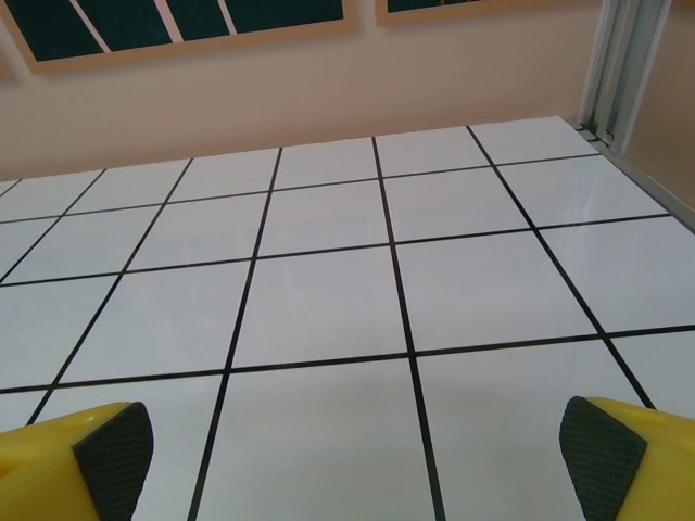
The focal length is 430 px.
Prompt: Quick one: depth of the surface at (585, 223) in millimetres?
Response: 302 millimetres.

Prompt: What distance separates the surface at (265, 364) from the camera in millimetres?
Response: 236 millimetres.

Prompt: The surface at (585, 223) is how far from the surface at (492, 467) in millimetres?
Response: 200 millimetres.

Prompt: What distance separates the surface at (131, 270) from the camera in millimetres?
Response: 318 millimetres.

Prompt: camera distance: the surface at (49, 364) less than the surface at (391, 25)?
Response: Yes.

Prompt: The surface at (492, 467) is it farther from camera than the surface at (341, 269)?
Response: No.

Prompt: From the surface at (341, 269), how far is the surface at (265, 364) in millimetres?
Response: 86 millimetres.

